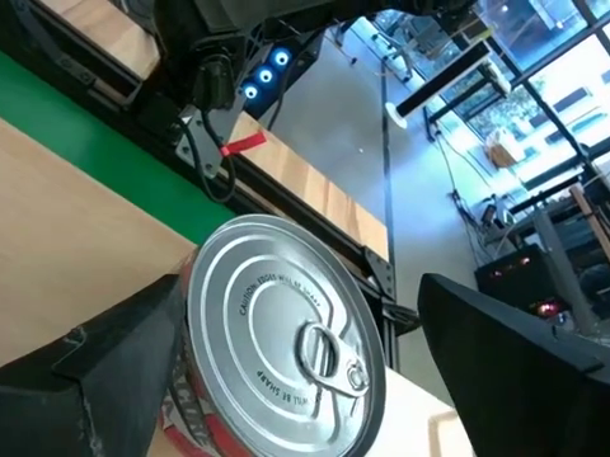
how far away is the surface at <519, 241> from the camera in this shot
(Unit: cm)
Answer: It's roughly 345.3 centimeters from the lens.
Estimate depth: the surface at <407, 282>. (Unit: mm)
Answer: Somewhere near 2443 millimeters.
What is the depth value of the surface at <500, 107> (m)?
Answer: About 4.116 meters from the camera.
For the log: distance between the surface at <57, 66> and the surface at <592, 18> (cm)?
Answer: It's about 454.7 centimeters.
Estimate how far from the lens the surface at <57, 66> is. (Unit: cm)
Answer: That's 35.7 centimeters.
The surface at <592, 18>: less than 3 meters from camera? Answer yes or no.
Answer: No.
